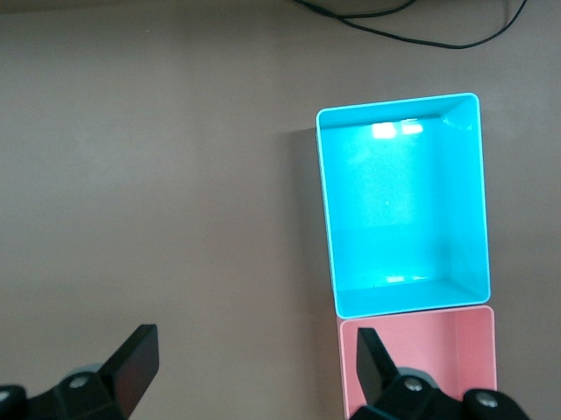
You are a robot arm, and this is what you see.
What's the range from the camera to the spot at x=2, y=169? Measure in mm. around 607mm
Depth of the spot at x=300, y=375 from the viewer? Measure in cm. around 63.8cm
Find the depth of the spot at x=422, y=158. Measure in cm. around 60.5cm
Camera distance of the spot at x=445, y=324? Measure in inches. around 24.7in
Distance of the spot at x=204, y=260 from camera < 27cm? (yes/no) no
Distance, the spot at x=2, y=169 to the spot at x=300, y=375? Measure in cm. around 66.5cm
